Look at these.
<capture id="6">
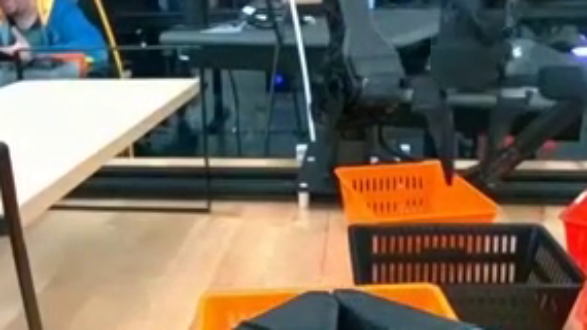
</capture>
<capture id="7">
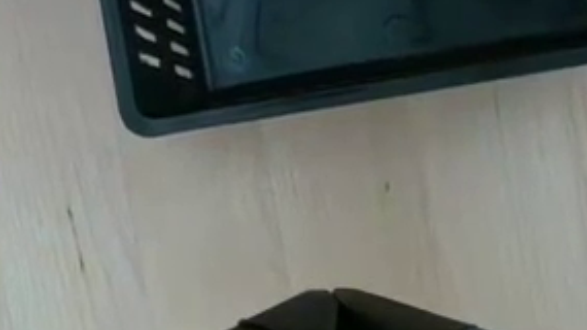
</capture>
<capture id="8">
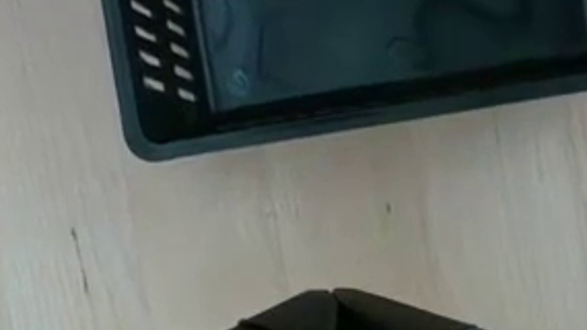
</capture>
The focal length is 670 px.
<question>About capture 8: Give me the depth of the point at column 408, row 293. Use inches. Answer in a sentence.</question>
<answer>In camera coordinates, the point at column 408, row 293 has a depth of 8 in.</answer>
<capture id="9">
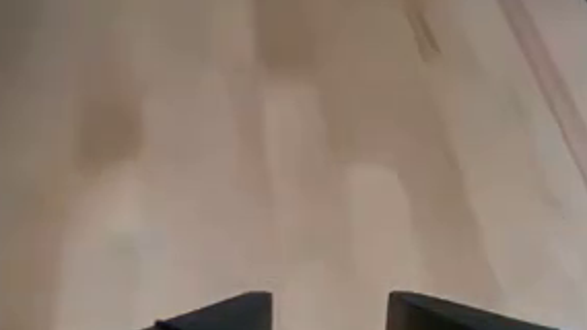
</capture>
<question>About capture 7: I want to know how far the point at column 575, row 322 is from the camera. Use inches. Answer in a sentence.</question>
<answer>The estimated depth of the point at column 575, row 322 from the camera is 8 in.</answer>
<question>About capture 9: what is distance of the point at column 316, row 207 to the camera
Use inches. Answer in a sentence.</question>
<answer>The point at column 316, row 207 is at a depth of 19 in.</answer>
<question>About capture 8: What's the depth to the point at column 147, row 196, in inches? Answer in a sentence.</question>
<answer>The distance from the camera to the point at column 147, row 196 is 9 in.</answer>
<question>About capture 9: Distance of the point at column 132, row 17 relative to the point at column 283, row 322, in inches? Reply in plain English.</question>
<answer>Straight-line distance, the point at column 283, row 322 to the point at column 132, row 17: 13 in.</answer>
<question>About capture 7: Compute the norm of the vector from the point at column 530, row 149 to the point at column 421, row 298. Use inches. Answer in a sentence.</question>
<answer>The vector from the point at column 530, row 149 to the point at column 421, row 298 has a length of 2 in.</answer>
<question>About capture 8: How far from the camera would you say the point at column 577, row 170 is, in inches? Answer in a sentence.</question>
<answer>In camera coordinates, the point at column 577, row 170 has a depth of 8 in.</answer>
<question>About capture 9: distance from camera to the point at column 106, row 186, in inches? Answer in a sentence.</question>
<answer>Along the camera's viewing axis, the point at column 106, row 186 is 18 in out.</answer>
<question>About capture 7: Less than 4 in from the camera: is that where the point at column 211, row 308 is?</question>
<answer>Nope.</answer>
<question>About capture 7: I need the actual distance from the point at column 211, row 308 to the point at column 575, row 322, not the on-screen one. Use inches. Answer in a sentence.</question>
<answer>The straight-line distance between the point at column 211, row 308 and the point at column 575, row 322 is 5 in.</answer>
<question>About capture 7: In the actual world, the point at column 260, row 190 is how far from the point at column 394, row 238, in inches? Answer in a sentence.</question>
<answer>The segment joining the point at column 260, row 190 and the point at column 394, row 238 has a length of 2 in.</answer>
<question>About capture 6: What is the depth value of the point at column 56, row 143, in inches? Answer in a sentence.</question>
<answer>Seen from the camera, the point at column 56, row 143 lies at a depth of 18 in.</answer>
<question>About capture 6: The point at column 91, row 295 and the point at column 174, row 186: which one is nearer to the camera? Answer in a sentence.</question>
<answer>Depth-wise, of the point at column 91, row 295 and the point at column 174, row 186, the nearer is the point at column 91, row 295.</answer>
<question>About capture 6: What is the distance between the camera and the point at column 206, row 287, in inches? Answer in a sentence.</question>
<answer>From where the picture was taken, the point at column 206, row 287 is about 23 in away.</answer>
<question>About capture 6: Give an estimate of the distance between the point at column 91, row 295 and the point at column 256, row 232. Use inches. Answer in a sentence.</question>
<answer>The real-world distance between the point at column 91, row 295 and the point at column 256, row 232 is approximately 8 in.</answer>
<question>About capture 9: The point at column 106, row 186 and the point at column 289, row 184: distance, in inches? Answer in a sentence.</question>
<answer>The real-world distance between the point at column 106, row 186 and the point at column 289, row 184 is approximately 5 in.</answer>
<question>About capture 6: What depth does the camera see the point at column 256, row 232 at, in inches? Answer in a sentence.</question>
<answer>From where the picture was taken, the point at column 256, row 232 is about 28 in away.</answer>
